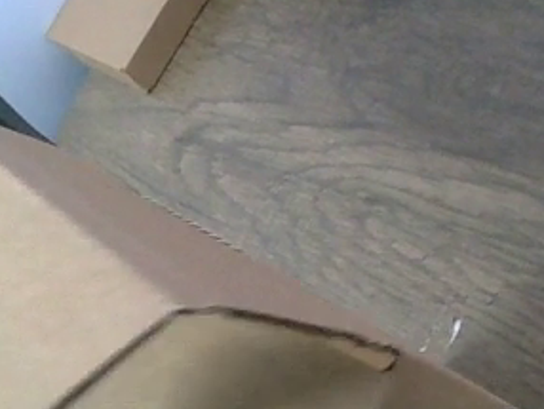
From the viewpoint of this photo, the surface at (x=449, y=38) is forty-one centimetres away.
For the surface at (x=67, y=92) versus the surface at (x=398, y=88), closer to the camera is the surface at (x=398, y=88).
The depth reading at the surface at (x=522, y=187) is thirty-four centimetres.
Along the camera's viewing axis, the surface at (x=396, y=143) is forty centimetres out.
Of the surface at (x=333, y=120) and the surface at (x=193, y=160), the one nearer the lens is the surface at (x=333, y=120).
